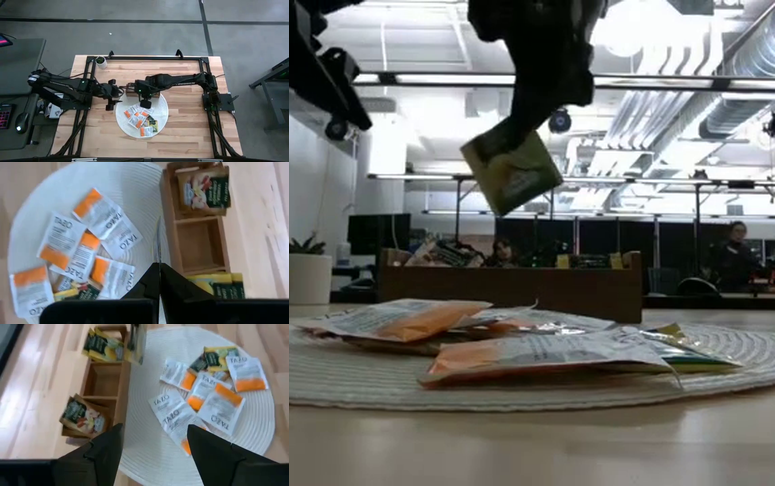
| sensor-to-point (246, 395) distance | 284 millimeters |
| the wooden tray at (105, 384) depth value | 308 millimeters |
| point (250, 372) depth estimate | 293 millimeters |
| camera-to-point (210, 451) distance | 78 millimeters |
